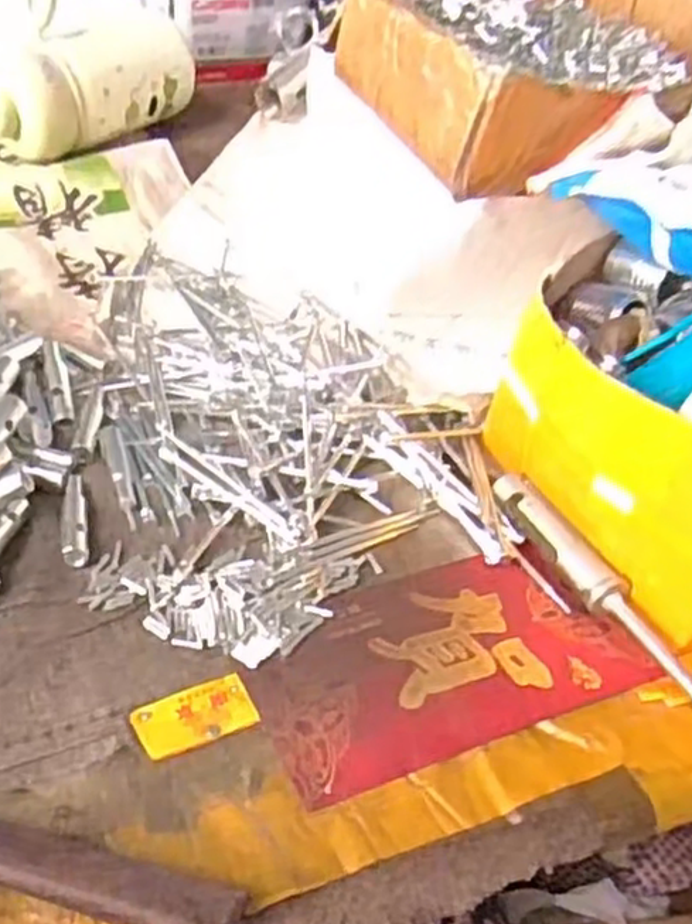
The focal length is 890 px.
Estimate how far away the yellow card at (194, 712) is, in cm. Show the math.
Endpoints: (136, 740), (250, 696)
Real size ~ 4.7 cm
Size in pixels = sqrt((250 - 136)**2 + (740 - 696)**2) = 122 px
Distance = focal length * real size / size in pixels = 890 * 4.7 / 122 = 34.3 cm
